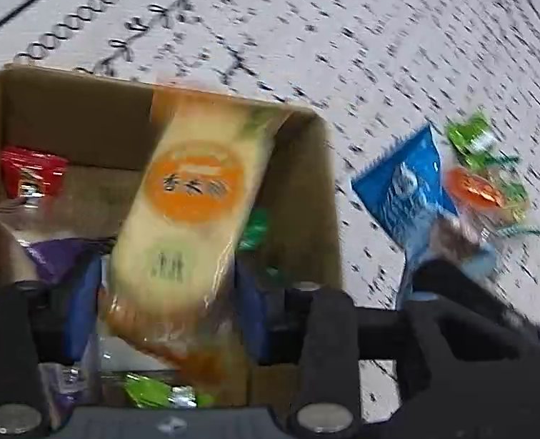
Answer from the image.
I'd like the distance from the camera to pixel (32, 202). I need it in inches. The camera is 9.5in from pixel (32, 202).
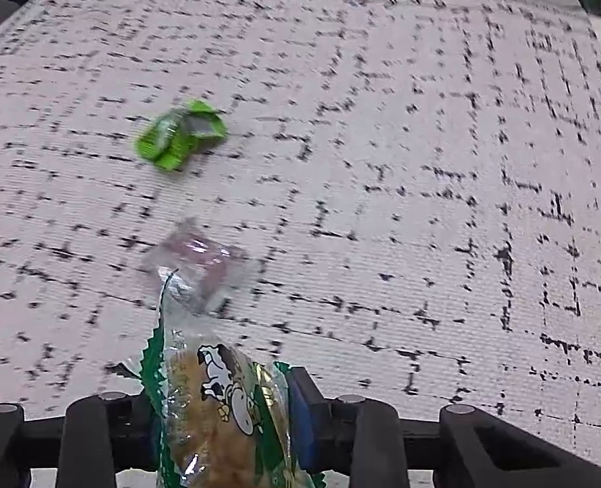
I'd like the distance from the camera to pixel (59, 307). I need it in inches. The camera is 10.3in from pixel (59, 307).
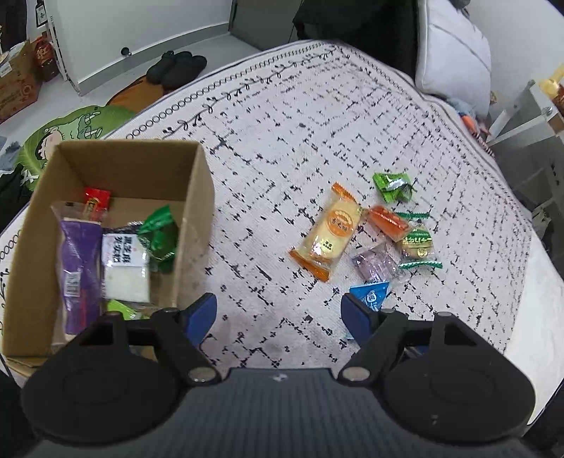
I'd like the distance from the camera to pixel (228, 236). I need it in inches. The camera is 10.4in from pixel (228, 236).
